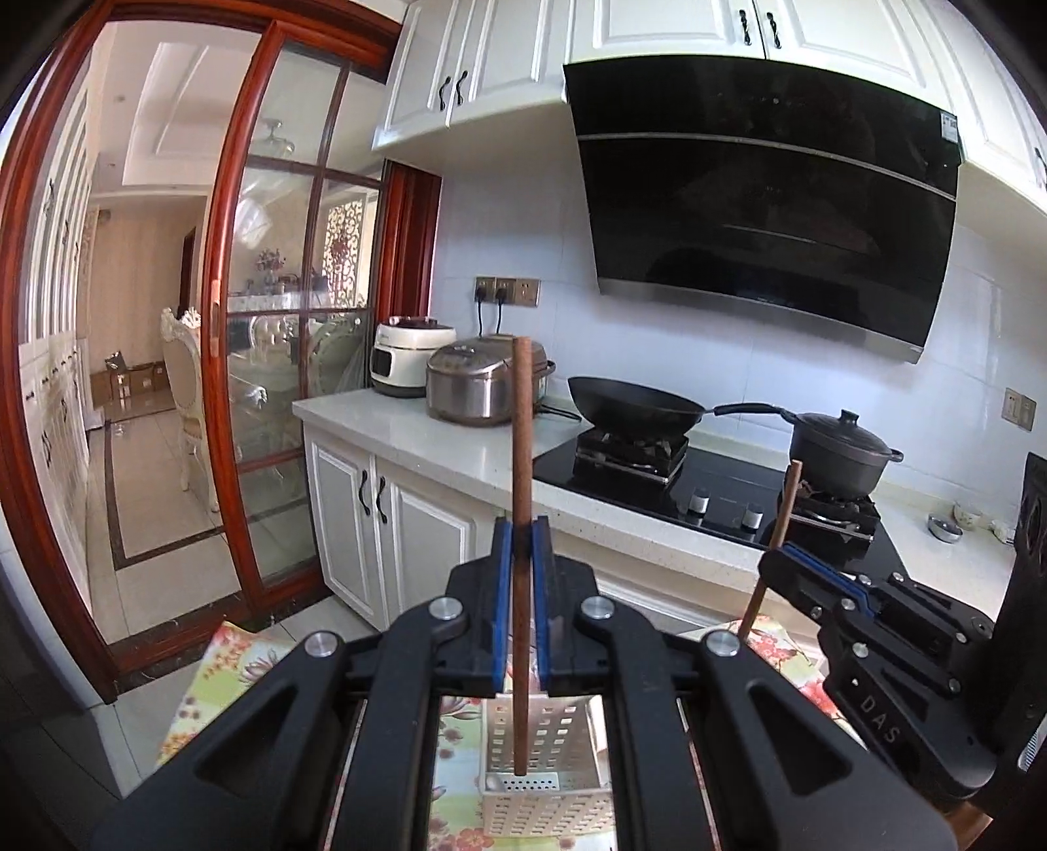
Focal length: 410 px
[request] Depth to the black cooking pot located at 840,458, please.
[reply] 56.4 cm
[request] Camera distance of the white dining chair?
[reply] 148.5 cm
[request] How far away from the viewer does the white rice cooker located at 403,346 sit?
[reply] 118.1 cm
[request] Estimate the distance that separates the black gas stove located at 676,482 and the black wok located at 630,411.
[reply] 18.0 cm
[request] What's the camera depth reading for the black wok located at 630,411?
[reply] 74.9 cm
